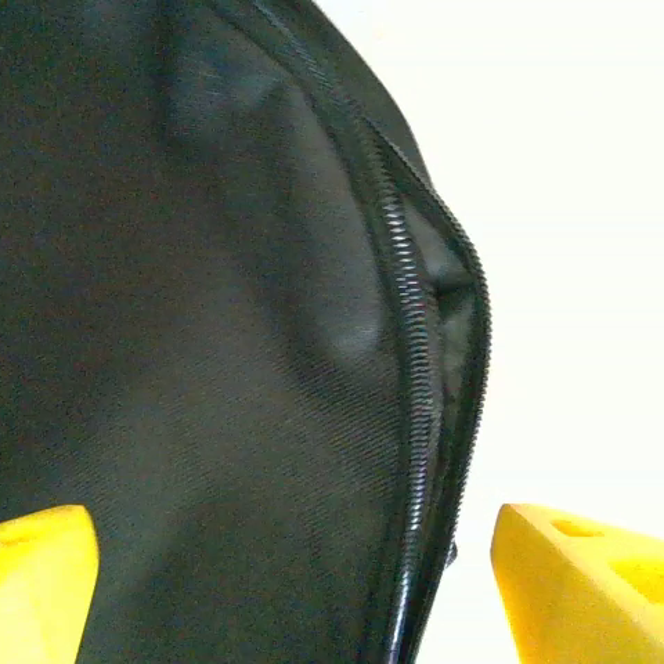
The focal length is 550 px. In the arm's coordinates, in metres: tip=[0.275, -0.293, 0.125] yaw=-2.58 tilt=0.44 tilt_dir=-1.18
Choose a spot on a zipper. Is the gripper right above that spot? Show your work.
Zipper: pixel (417, 573)
Spot straight below the gripper: (279, 467)
Error right in the picture ≈ 0.031 m
Error up in the picture ≈ -0.023 m
Picture right, in the arm's axes = (cos(yaw), sin(yaw)) = (cos(-2.58), sin(-2.58)) = (-0.846, -0.533)
Picture up, in the arm's axes = (-sin(yaw), cos(yaw)) = (0.533, -0.846)
Move = error right * picture right + error up * picture up = 0.031 * (-0.846, -0.533) + (-0.023) * (0.533, -0.846) = (-0.038, 0.003) m
Goal = tip + move = (0.275, -0.293) + (-0.038, 0.003) = (0.237, -0.290) m
Distance to move = sqrt((-0.038)^2 + 0.003^2) = 0.038 m
Lined up (within 0.02 m)? 0.038 >= 0.02, so no
